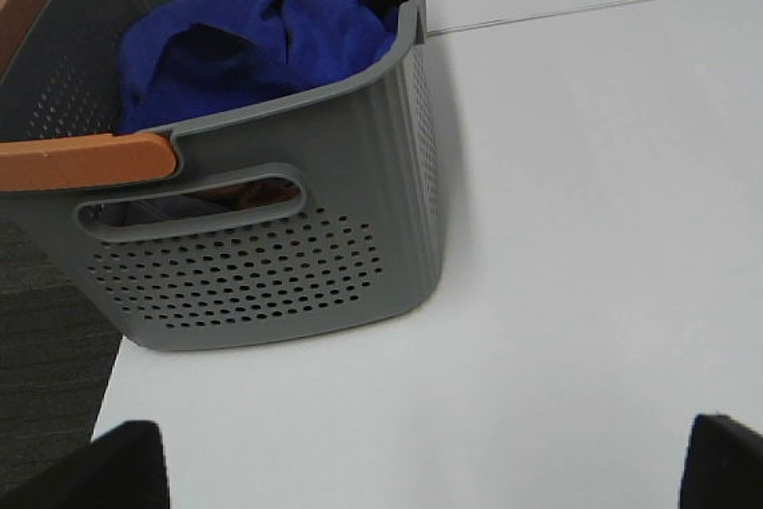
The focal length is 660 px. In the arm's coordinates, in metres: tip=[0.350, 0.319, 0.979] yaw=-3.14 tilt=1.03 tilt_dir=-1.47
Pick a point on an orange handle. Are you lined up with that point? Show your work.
Orange handle: pixel (87, 160)
Going straight down, the gripper lands: below the image
Error right in the image ≈ -0.169 m
Error up in the image ≈ 0.190 m
Image right, in the arm's axes = (cos(yaw), sin(yaw)) = (cos(-3.14), sin(-3.14)) = (-1.000, -0.002)
Image up, in the arm's axes = (-sin(yaw), cos(yaw)) = (0.002, -1.000)
Move = error right * image right + error up * image up = -0.169 * (-1.000, -0.002) + 0.190 * (0.002, -1.000) = (0.169, -0.190) m
New position = tip + move = (0.350, 0.319) + (0.169, -0.190) = (0.519, 0.129) m
Length of the move = sqrt(0.169^2 + (-0.190)^2) = 0.254 m
Lined up (within 0.02 m)? 0.254 >= 0.02, so no
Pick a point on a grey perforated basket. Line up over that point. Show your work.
Grey perforated basket: pixel (269, 269)
Going straight down, the gripper lands: below the image
Error right in the image ≈ -0.117 m
Error up in the image ≈ 0.203 m
Image right, in the arm's axes = (cos(yaw), sin(yaw)) = (cos(-3.14), sin(-3.14)) = (-1.000, -0.002)
Image up, in the arm's axes = (-sin(yaw), cos(yaw)) = (0.002, -1.000)
Move = error right * image right + error up * image up = -0.117 * (-1.000, -0.002) + 0.203 * (0.002, -1.000) = (0.117, -0.203) m
New position = tip + move = (0.350, 0.319) + (0.117, -0.203) = (0.467, 0.116) m
Length of the move = sqrt(0.117^2 + (-0.203)^2) = 0.234 m
Lined up before the move (within 0.02 m)? 0.234 >= 0.02, so no
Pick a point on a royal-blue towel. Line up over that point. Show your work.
Royal-blue towel: pixel (254, 54)
Going straight down, the gripper lands: below the image
Error right in the image ≈ -0.143 m
Error up in the image ≈ 0.384 m
Image right, in the arm's axes = (cos(yaw), sin(yaw)) = (cos(-3.14), sin(-3.14)) = (-1.000, -0.002)
Image up, in the arm's axes = (-sin(yaw), cos(yaw)) = (0.002, -1.000)
Move = error right * image right + error up * image up = -0.143 * (-1.000, -0.002) + 0.384 * (0.002, -1.000) = (0.144, -0.384) m
New position = tip + move = (0.350, 0.319) + (0.144, -0.384) = (0.494, -0.065) m
Length of the move = sqrt(0.144^2 + (-0.384)^2) = 0.410 m
Lined up before the move (within 0.02 m)? 0.410 >= 0.02, so no
